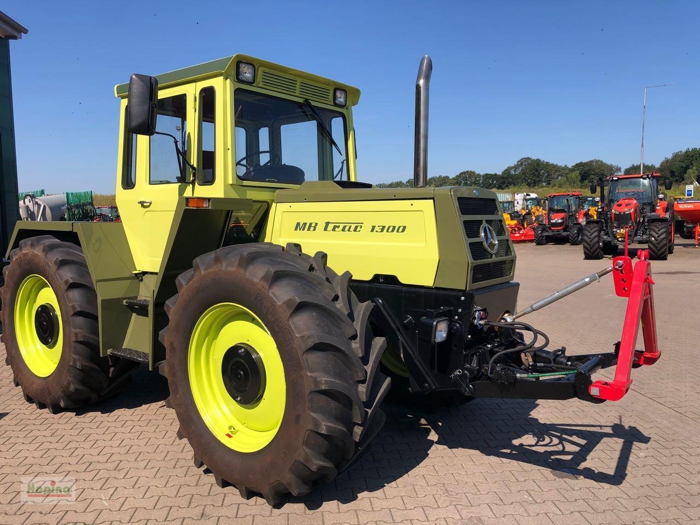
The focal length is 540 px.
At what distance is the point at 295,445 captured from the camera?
2816 mm

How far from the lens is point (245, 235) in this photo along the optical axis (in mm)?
4109

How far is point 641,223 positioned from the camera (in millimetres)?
18125

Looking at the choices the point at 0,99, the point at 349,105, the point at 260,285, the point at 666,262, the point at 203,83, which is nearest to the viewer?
the point at 260,285

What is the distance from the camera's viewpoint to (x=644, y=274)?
9.96ft

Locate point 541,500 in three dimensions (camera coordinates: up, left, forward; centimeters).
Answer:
(-141, -113, 322)

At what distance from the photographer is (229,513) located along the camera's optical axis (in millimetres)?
3055

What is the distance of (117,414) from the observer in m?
4.59

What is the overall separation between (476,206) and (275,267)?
58.1 inches

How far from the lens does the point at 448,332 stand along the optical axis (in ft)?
10.9

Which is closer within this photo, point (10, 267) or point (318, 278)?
point (318, 278)

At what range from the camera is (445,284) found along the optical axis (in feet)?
11.0

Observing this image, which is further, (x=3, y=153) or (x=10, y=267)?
(x=3, y=153)

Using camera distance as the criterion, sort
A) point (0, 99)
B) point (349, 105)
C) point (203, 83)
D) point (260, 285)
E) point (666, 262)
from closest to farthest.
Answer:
1. point (260, 285)
2. point (203, 83)
3. point (349, 105)
4. point (0, 99)
5. point (666, 262)

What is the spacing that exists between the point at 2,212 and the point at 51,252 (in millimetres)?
4884

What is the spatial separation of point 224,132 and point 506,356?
2.45 m

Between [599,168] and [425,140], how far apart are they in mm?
78290

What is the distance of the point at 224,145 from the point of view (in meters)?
3.82

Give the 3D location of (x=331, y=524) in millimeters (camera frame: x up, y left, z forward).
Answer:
(-1420, 102, 2951)

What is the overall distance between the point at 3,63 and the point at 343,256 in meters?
7.96

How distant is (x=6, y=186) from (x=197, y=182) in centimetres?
638

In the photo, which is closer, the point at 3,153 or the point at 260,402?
the point at 260,402

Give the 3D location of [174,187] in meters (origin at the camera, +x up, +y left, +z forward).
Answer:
(0.57, 1.34, 4.14)
